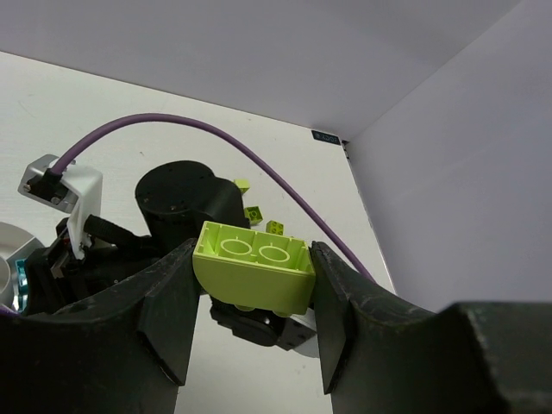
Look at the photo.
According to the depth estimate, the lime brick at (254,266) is 0.12 metres from the camera.
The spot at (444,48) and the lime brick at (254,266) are 0.88 metres apart.
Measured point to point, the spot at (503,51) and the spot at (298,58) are 0.45 metres apart.
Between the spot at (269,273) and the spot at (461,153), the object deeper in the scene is the spot at (461,153).
